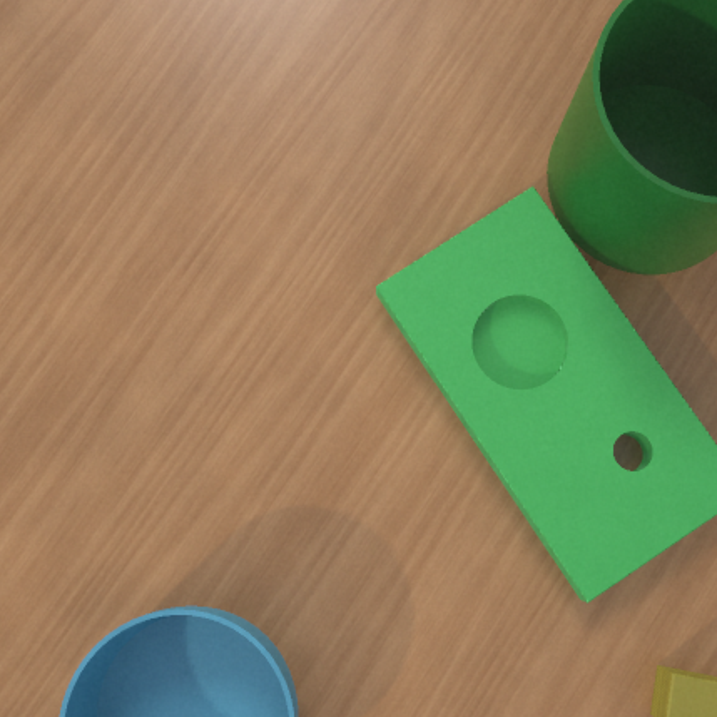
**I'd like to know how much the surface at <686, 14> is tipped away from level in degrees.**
90

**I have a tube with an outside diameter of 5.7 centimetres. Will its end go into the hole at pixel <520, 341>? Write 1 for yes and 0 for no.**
0

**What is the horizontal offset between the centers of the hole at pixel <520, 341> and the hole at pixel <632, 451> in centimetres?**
5.9

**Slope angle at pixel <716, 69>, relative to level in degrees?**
90

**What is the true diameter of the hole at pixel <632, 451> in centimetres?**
1.5

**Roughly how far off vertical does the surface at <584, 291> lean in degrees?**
90

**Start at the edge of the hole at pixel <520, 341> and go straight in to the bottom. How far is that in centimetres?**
0.6

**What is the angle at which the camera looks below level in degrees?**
80

